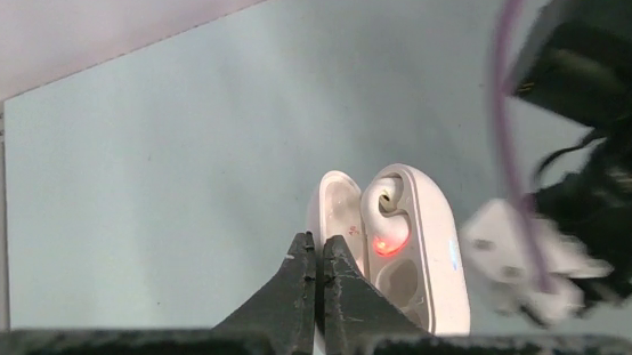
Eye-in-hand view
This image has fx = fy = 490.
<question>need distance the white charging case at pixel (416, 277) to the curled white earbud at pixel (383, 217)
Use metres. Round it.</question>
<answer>0.02 m.</answer>
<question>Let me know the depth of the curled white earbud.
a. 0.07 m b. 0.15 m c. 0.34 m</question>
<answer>b</answer>
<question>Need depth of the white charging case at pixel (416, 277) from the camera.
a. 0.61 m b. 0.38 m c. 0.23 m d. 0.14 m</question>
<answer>d</answer>
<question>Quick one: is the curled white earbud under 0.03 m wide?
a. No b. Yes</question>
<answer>b</answer>
